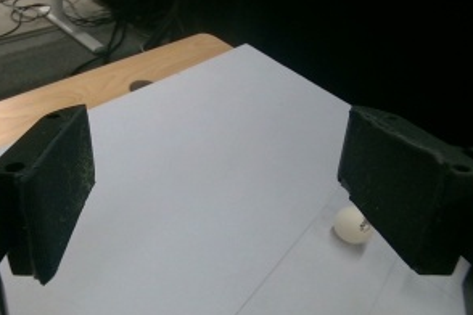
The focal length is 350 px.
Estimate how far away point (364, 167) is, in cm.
10.0
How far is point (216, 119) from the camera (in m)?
0.500
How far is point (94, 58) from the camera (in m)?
1.817
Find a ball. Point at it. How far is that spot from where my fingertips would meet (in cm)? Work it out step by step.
Where the fingertips would meet: pixel (209, 142), depth ≈ 10.8 cm
Ball: pixel (351, 225), depth ≈ 36.6 cm
Ahead = object depth - fingertip depth = 36.6 - 10.8 = 25.8 cm
Right of the fingertips ≈ 16.0 cm
Down from the fingertips ≈ 7.6 cm
Distance = sqrt(ahead^2 + right^2 + down^2) = sqrt(25.8^2 + 16.0^2 + 7.6^2) = 31.3 cm
